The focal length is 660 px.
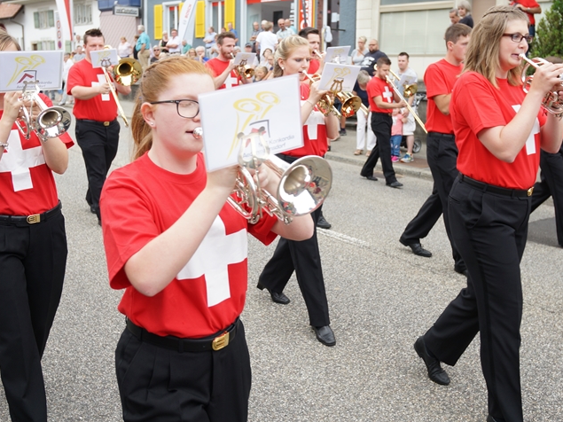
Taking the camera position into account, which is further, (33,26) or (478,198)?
(33,26)

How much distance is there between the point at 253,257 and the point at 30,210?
3322 mm

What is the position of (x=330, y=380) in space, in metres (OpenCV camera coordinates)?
(0.29, 1.01, 4.01)

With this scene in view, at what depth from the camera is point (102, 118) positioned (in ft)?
24.5

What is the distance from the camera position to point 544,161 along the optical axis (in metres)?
6.83

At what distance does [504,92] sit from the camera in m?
3.40

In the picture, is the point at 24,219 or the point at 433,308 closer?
the point at 24,219

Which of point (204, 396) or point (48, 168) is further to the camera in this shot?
point (48, 168)

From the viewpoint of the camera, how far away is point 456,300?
3814mm

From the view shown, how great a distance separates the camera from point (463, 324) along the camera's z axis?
3.75m

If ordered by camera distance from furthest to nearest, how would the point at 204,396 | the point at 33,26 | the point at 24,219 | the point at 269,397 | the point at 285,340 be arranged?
the point at 33,26 → the point at 285,340 → the point at 269,397 → the point at 24,219 → the point at 204,396

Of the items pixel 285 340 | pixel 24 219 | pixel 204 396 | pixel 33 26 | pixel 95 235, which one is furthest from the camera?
pixel 33 26

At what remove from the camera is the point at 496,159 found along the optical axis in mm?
3361

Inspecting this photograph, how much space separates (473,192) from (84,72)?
5.24 m

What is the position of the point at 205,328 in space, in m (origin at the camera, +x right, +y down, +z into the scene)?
(-0.23, 0.36, 2.05)

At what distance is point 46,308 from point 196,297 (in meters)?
1.60

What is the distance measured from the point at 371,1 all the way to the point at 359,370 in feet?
55.2

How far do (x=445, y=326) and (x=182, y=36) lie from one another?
18.7 m

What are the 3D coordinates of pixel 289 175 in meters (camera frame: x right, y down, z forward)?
(0.02, -0.09, 1.73)

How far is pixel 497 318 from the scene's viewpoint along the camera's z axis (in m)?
3.38

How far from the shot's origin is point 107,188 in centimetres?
200

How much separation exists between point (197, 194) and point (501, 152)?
1.72 meters

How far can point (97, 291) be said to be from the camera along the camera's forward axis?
540cm
